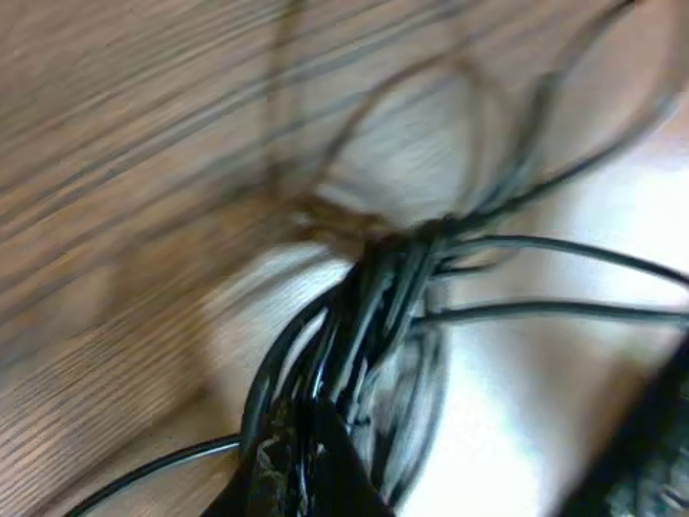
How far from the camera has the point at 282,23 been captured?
0.390 ft

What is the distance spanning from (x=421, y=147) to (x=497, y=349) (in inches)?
4.48

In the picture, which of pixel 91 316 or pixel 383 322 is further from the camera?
pixel 383 322

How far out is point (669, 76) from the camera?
269 mm

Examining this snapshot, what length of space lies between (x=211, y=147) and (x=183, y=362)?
0.190ft

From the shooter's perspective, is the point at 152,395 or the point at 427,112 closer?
the point at 152,395

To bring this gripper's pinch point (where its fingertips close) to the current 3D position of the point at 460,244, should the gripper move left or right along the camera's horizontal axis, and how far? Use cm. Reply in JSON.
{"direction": "right", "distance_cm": 5.2}

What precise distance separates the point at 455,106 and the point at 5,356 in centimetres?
15.3

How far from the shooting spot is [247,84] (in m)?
0.117

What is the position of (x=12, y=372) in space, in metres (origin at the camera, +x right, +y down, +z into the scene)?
(-0.074, 0.025, 0.098)

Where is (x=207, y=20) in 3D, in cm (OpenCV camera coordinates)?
(-3.2, -5.6, 10.7)

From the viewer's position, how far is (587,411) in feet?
1.057

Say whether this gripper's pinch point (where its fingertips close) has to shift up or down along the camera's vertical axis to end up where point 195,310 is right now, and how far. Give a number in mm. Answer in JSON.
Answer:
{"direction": "up", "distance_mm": 20}

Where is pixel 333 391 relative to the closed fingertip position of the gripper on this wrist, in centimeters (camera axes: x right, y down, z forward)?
(0.4, 0.1, 2.9)

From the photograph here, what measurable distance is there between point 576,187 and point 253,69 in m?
0.180

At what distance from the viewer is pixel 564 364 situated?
10.97 inches

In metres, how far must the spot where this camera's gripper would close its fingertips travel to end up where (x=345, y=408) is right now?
0.033

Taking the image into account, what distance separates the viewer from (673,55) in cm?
26.5

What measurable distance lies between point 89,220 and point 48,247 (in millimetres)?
10

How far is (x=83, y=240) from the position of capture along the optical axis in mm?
101

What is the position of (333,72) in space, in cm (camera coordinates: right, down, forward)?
(-0.3, -5.3, 13.2)

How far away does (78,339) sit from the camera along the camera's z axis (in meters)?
0.106

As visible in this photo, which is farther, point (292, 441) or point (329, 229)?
point (329, 229)

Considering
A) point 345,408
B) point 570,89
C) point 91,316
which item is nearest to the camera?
point 91,316

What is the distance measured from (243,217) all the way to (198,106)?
0.030 meters

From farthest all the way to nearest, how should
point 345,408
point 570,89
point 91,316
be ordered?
point 570,89, point 345,408, point 91,316

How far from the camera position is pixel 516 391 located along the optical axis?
0.249 meters
